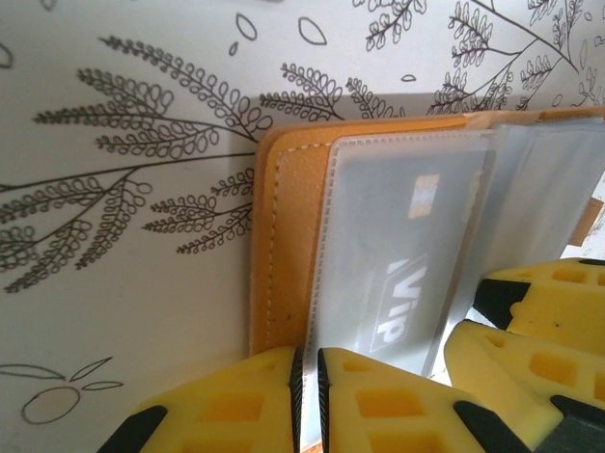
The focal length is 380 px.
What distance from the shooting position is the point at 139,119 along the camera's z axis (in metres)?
0.057

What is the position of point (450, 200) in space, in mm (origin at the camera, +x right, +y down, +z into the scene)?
(40, -7, 101)

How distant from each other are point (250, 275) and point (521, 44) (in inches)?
3.95

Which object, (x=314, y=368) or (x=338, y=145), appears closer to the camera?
(x=338, y=145)

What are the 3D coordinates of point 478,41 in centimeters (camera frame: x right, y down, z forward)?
(4.5, -4.7, 9.5)

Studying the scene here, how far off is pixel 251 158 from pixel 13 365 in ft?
0.171

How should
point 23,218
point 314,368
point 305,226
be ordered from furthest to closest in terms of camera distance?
1. point 314,368
2. point 305,226
3. point 23,218

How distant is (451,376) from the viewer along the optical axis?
119mm

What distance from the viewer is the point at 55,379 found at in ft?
0.214

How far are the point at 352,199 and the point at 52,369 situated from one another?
6.4cm

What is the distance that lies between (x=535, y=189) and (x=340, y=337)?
0.292ft

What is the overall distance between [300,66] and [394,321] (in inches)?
2.95

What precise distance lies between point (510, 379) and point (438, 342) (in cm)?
3.9

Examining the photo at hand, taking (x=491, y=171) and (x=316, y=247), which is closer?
(x=316, y=247)

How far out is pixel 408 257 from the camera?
0.101 metres

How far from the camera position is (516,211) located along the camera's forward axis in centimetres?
12.9

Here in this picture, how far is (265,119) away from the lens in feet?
0.226

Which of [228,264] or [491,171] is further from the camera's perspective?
[491,171]

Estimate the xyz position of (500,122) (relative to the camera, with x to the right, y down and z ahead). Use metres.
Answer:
(0.056, -0.029, 0.105)

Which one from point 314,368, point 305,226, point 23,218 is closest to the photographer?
point 23,218

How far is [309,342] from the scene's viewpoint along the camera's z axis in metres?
0.092

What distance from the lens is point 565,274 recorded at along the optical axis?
13.6cm

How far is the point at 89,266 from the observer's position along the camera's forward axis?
0.061 metres
